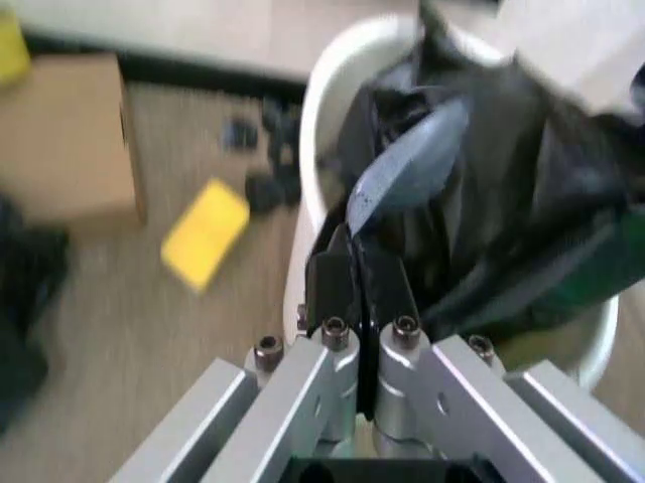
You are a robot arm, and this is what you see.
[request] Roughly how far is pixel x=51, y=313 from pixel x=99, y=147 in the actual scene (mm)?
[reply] A straight line from pixel x=51, y=313 to pixel x=99, y=147 would be 158 mm long.
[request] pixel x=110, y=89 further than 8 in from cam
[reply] Yes.
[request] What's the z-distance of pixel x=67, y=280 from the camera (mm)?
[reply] The estimated depth of pixel x=67, y=280 from the camera is 390 mm.
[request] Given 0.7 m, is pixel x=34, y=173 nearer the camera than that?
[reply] Yes.
